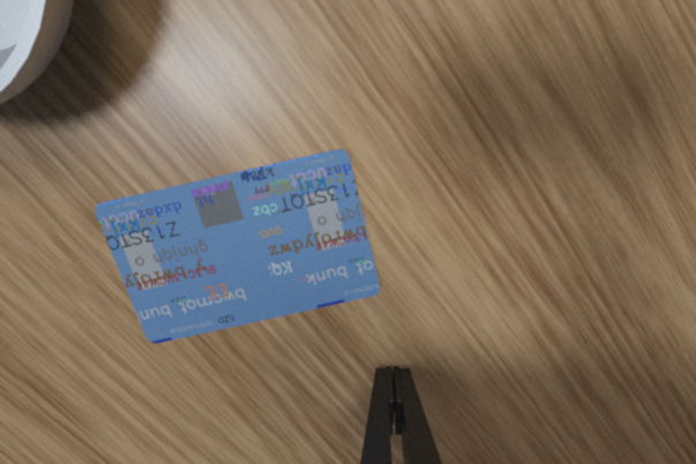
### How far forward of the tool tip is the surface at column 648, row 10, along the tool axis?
around 0.6 centimeters

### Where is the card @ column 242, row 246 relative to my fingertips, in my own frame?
left 5.2 centimeters, up 5.6 centimeters, back 0.1 centimeters

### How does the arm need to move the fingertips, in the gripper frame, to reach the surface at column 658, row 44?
right 8.3 centimeters, up 12.1 centimeters, forward 0.6 centimeters

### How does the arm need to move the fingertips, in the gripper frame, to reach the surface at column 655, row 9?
right 8.0 centimeters, up 13.1 centimeters, forward 0.6 centimeters

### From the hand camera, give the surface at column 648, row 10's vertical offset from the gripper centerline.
up 13.1 centimeters

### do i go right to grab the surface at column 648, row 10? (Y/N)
Y

